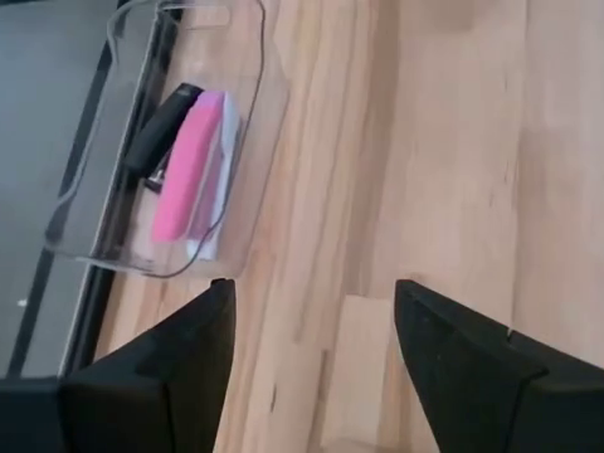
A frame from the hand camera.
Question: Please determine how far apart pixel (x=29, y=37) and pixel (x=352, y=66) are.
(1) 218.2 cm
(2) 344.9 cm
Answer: 1

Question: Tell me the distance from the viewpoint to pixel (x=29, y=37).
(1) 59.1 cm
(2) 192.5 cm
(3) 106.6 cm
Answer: 2

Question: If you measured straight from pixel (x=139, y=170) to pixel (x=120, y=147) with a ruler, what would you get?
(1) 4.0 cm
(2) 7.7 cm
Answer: 2

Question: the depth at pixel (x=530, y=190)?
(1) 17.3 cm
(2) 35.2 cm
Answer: 2

